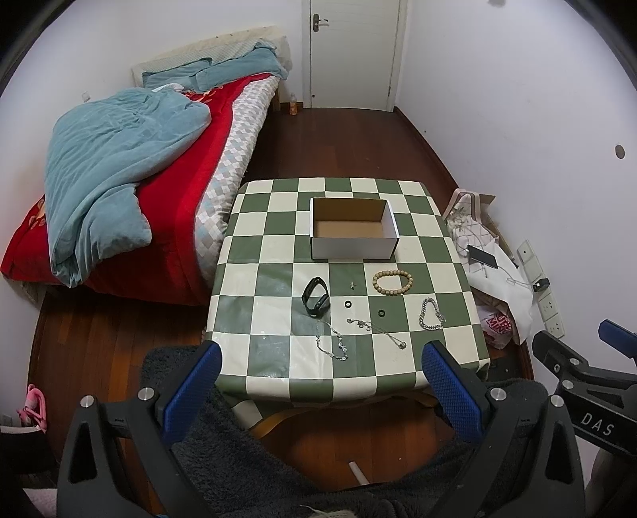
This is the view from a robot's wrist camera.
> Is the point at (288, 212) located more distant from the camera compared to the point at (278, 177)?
No.
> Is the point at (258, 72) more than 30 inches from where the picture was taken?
Yes.
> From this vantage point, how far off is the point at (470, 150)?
Around 42.7 inches.
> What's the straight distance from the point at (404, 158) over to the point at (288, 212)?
Around 53.4 inches.
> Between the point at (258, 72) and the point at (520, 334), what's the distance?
Around 89.1 inches.
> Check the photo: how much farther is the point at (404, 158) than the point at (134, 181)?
Around 40.0 inches.
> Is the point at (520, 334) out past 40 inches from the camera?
No.
